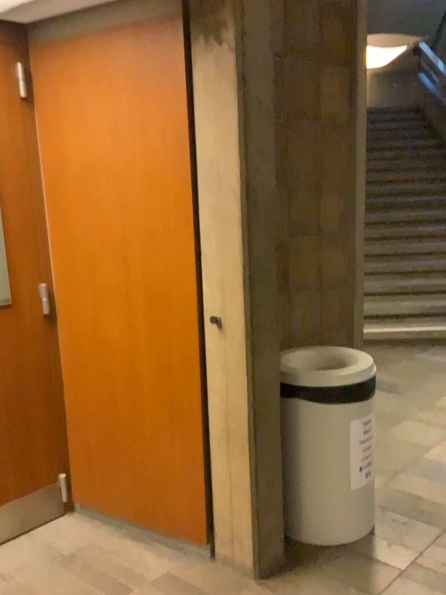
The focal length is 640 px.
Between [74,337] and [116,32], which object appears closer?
[116,32]

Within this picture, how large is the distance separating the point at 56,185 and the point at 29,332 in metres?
0.63

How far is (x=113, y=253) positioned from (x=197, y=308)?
0.43 metres

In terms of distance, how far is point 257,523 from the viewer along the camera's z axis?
239cm

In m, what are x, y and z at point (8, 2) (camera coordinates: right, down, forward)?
(-0.73, -1.01, 2.23)

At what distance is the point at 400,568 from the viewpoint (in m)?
2.42

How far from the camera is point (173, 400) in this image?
8.19 feet

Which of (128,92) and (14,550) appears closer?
(128,92)

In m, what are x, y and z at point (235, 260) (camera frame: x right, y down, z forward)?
(0.05, -0.13, 2.19)

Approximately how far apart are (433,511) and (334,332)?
37.9 inches

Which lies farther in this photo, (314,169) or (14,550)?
(314,169)

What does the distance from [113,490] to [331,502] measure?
0.94 meters

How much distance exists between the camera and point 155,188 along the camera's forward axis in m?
2.38

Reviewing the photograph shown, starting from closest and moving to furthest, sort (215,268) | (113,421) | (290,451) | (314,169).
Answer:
1. (215,268)
2. (290,451)
3. (113,421)
4. (314,169)

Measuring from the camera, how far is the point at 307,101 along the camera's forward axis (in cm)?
289

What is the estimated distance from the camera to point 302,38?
2806mm

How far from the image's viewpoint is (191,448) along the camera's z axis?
97.3 inches

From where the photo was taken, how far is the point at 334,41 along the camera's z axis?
2.99 metres

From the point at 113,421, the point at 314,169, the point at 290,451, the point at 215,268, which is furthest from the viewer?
the point at 314,169

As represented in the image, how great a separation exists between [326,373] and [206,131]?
1.03 m

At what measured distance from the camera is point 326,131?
9.91 ft

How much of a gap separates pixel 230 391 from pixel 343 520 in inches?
31.3

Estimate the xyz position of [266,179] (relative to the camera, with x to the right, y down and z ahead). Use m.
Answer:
(0.15, -0.41, 2.22)
